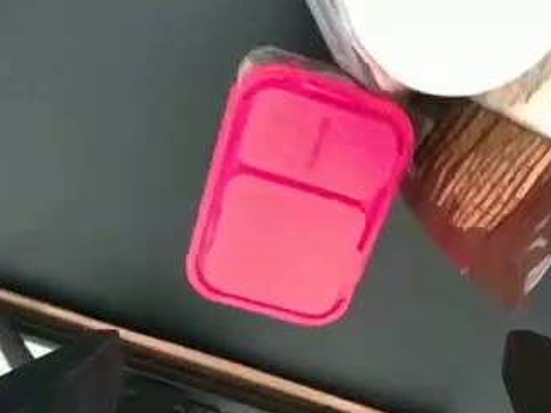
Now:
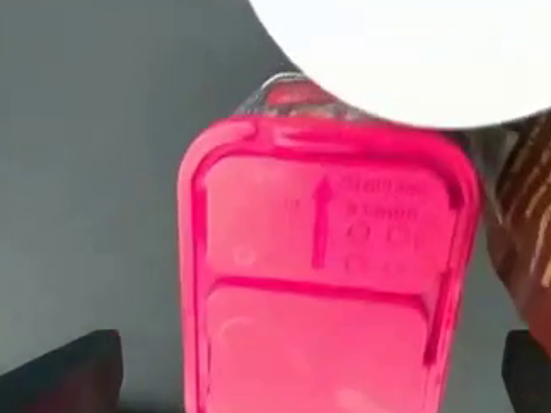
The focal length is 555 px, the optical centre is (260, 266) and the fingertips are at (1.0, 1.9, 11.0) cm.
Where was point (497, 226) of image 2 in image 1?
[410, 178]
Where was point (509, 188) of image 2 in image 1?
[424, 153]
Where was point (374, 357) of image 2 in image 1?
[328, 239]
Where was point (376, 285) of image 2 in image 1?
[341, 190]
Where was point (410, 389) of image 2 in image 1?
[345, 265]
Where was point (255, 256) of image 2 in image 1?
[271, 157]
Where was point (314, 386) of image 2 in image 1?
[286, 253]
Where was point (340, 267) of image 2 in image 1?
[322, 175]
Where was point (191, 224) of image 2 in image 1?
[232, 127]
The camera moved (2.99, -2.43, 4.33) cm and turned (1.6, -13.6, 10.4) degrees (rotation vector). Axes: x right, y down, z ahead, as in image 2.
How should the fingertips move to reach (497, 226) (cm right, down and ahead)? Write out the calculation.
Match in image 1: (410, 178)
Lens distortion: small
Without the rotation = (410, 178) rotated by (-1.6, 13.6, -10.4) degrees = (543, 146)
Shift in y = 146 - 226 = -80 px
Pixels from centre = 146 - 266 = -120 px
Depth = (focal length × move down - pixels from centre × move ahead) / shift = (555 × (-2.43) - (-120) × 4.33) / (-80) = (-1348.65 - (-519.6)) / (-80) = -829.05 / (-80) = 10.4 cm
Right of the camera = (x - centre x) × depth / focal length = (497 - 260) × 10.4 / 555 = 4.4 cm
Down from the camera = (y - centre y) × depth / focal length = (226 - 266) × 10.4 / 555 = -0.7 cm
From the fingertips = (right, down, depth) - fingertips = (4.4, -0.7, 10.4) - (1.0, 1.9, 11.0) = (3.4, -2.6, -0.6) cm
Between the fingers? no
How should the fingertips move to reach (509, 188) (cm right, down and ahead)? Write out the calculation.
Match in image 1: (424, 153)
Lens distortion: small
Without the rotation = (424, 153) rotated by (-1.6, 13.6, -10.4) degrees = (554, 115)
Shift in y = 115 - 188 = -73 px
Pixels from centre = 115 - 266 = -151 px
Depth = (focal length × move down - pixels from centre × move ahead) / shift = (555 × (-2.43) - (-151) × 4.33) / (-73) = (-1348.65 - (-653.83)) / (-73) = -694.82 / (-73) = 9.5 cm
Right of the camera = (x - centre x) × depth / focal length = (509 - 260) × 9.5 / 555 = 4.3 cm
Down from the camera = (y - centre y) × depth / focal length = (188 - 266) × 9.5 / 555 = -1.3 cm
From the fingertips = (right, down, depth) - fingertips = (4.3, -1.3, 9.5) - (1.0, 1.9, 11.0) = (3.3, -3.2, -1.5) cm
Between the fingers? no
